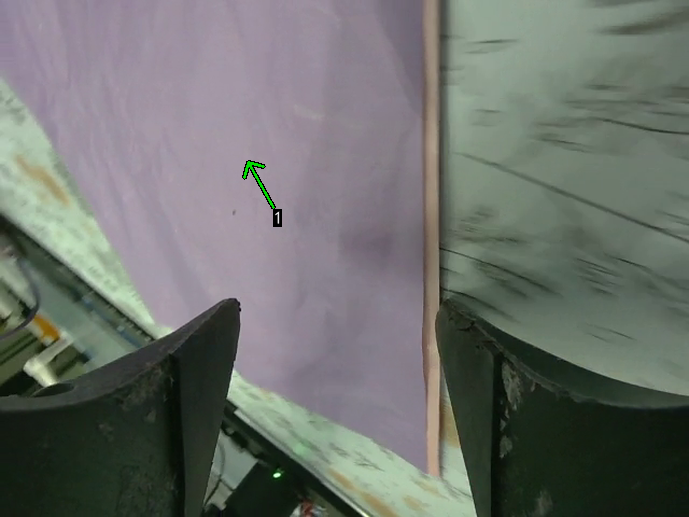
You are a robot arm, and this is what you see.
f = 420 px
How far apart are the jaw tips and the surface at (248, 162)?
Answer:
Looks like 2.8 inches.
